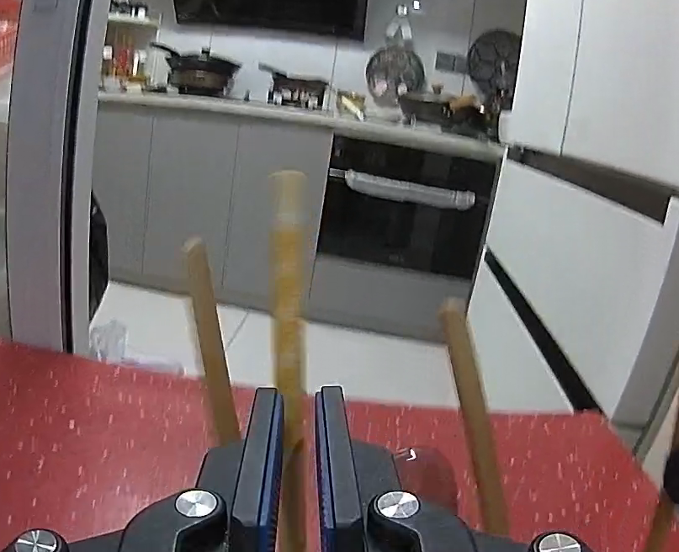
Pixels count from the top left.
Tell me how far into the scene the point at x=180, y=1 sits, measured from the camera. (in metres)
Its depth is about 2.12 metres.
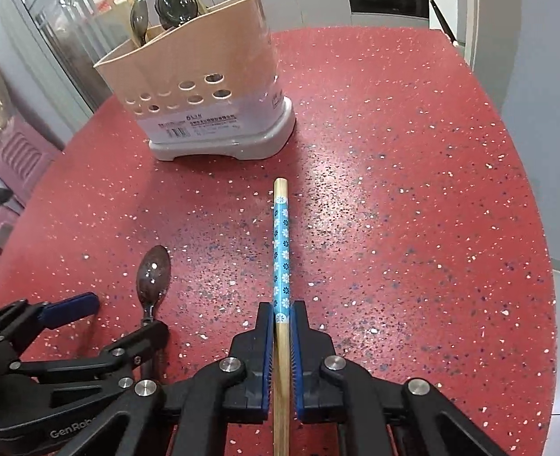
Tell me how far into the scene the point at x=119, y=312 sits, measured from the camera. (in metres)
Its depth is about 0.18 metres.
